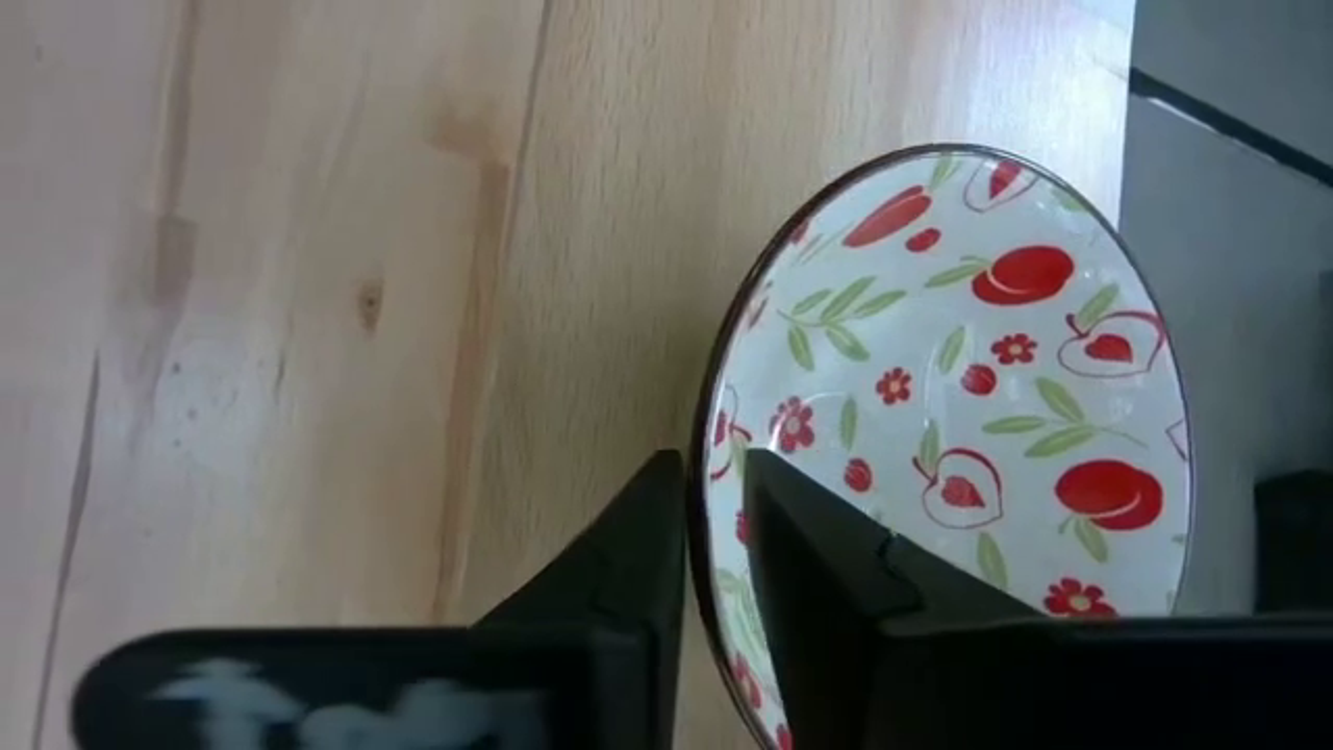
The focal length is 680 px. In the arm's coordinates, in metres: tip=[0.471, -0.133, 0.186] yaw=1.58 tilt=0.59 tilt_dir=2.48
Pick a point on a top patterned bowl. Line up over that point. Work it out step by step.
Top patterned bowl: pixel (942, 363)
Where the gripper would land: (513, 456)
Offset right in the picture ≈ 0.055 m
Offset up in the picture ≈ 0.024 m
Picture right, in the arm's axes = (cos(yaw), sin(yaw)) = (cos(1.58), sin(1.58)) = (-0.009, 1.000)
Picture up, in the arm's axes = (-sin(yaw), cos(yaw)) = (-1.000, -0.009)
Move = offset right × picture right + offset up × picture up = 0.055 × (-0.009, 1.000) + 0.024 × (-1.000, -0.009) = (-0.024, 0.055) m
Goal = tip + move = (0.471, -0.133) + (-0.024, 0.055) = (0.447, -0.078) m
Length of the move = √((-0.024)² + 0.055²) = 0.060 m
Lined up to begin with (within 0.02 m)? 0.060 ≥ 0.02, so no
